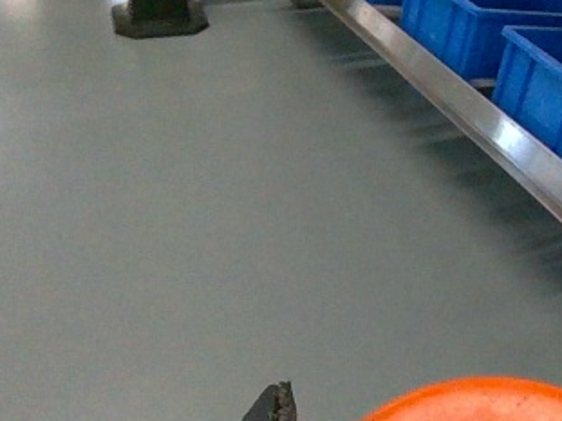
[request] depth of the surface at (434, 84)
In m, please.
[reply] Approx. 1.715 m
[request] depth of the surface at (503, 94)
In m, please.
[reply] Approx. 1.526 m
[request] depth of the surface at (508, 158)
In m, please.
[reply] Approx. 1.472 m
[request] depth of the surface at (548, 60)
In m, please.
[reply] Approx. 1.356 m
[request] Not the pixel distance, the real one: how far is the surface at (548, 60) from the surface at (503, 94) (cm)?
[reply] Approx. 17.9 cm
